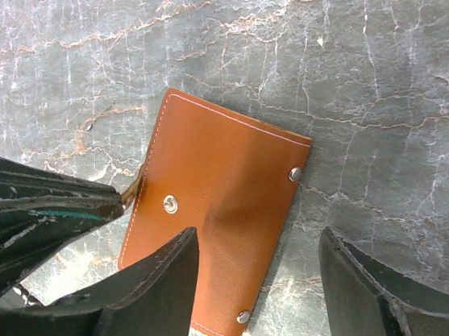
How far does the TCP still need to travel forward to reach the level of the brown card holder at (218, 185)? Report lengths in inches.
=> Close to 0.8 in.
Are the gripper fingertips closer than 1 in to the small metal snap stud at (170, 205)? Reply YES or NO.
=> NO
Which way is the brown card holder at (218, 185), left or right of the gripper jaws?
=> That's left.
